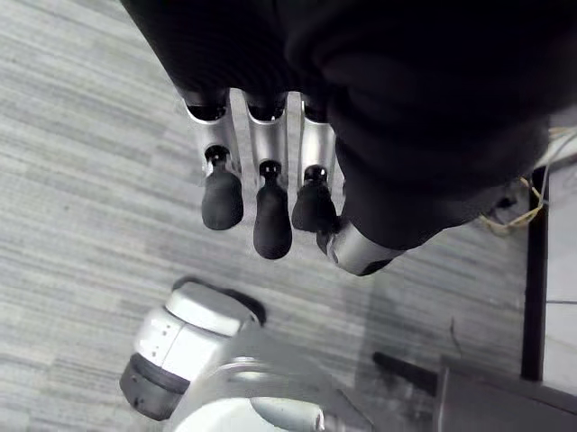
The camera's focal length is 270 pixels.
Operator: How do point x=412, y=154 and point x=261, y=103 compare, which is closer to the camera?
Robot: Point x=412, y=154, it seems.
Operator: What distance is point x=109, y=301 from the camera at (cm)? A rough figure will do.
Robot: I'd say 51 cm.
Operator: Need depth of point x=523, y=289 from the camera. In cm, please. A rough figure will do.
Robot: Close to 79 cm.
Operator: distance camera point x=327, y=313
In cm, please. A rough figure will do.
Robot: Somewhere near 63 cm.
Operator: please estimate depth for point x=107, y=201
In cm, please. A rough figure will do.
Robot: Looks like 54 cm.
